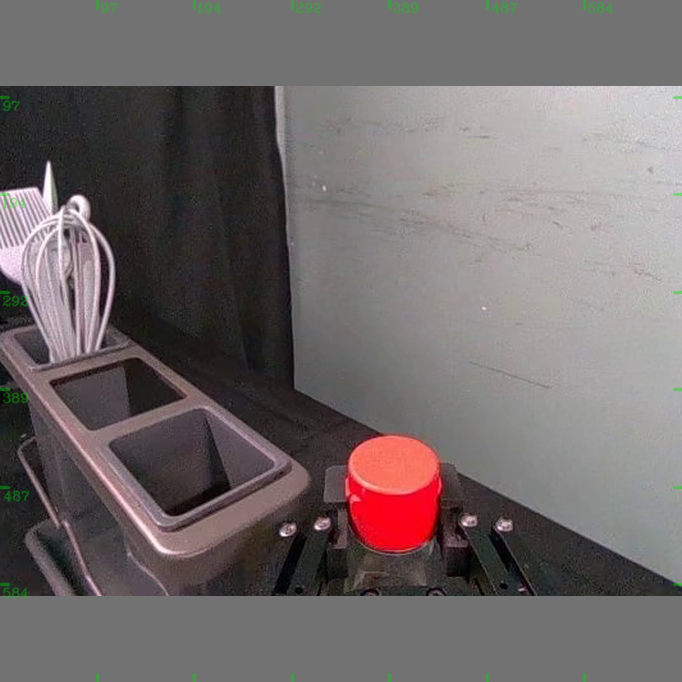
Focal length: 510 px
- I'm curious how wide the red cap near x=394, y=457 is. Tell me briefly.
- Looks like 25 mm.
